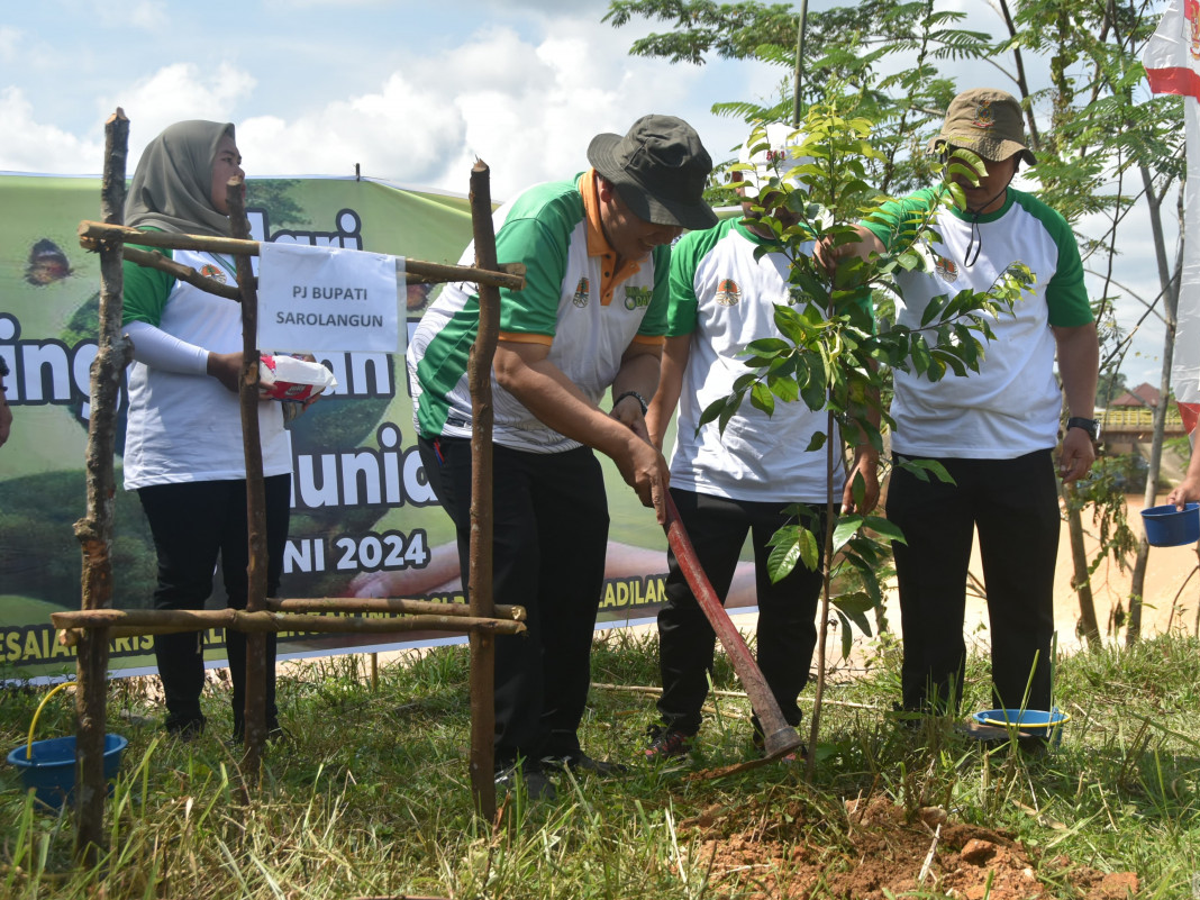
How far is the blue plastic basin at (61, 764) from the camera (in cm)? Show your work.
Edges: (23, 786), (120, 736)
Physical size ≈ 25.0 cm
Size in the image = √((120 − 23)² + (786 − 736)²) = 109 px
Focal length ≈ 1070 px
Depth = focal length × physical size ÷ size in the image = 1070 × 25.0 ÷ 109 = 245.4 cm
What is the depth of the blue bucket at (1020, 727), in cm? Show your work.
Edges: (971, 716), (1061, 733)
Physical size ≈ 25.8 cm
Size in the image = √((1061 − 971)² + (733 − 716)²) = 92 px
Depth = focal length × physical size ÷ size in the image = 1070 × 25.8 ÷ 92 = 300.1 cm
